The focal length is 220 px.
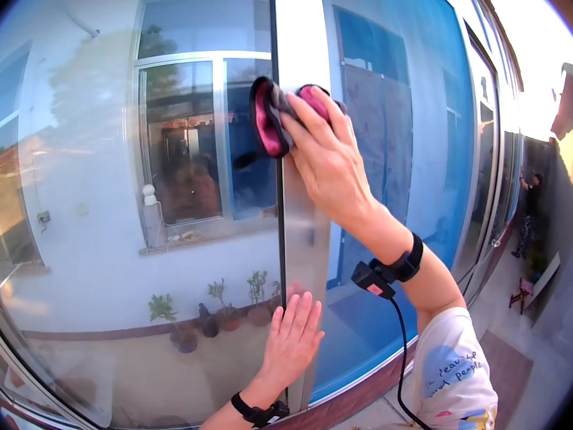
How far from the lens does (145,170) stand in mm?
1245

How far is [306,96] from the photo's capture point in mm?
222

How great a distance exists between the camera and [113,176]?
1.850 meters

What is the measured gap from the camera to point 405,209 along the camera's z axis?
7.992 ft

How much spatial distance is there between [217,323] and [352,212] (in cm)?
165.7

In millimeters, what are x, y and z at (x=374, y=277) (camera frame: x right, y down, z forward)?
(115, 82, 265)

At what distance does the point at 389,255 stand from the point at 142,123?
152.4 centimetres

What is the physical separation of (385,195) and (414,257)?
6.759 feet

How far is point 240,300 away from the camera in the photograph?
1.625 meters

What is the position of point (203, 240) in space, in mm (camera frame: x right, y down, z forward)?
(-559, 170, 1405)

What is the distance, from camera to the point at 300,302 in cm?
30.9

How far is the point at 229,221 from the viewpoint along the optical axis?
1524 mm

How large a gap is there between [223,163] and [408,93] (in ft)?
7.070

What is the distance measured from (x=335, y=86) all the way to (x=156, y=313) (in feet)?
7.070

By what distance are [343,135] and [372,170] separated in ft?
6.229

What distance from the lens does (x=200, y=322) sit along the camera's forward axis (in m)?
1.432

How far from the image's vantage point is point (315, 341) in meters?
0.320

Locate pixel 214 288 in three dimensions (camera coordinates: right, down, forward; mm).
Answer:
(-539, 553, 1526)
